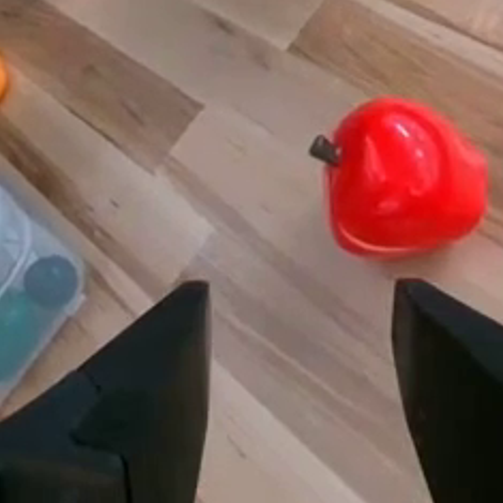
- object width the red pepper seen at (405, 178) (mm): 57
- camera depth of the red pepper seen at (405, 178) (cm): 23.7
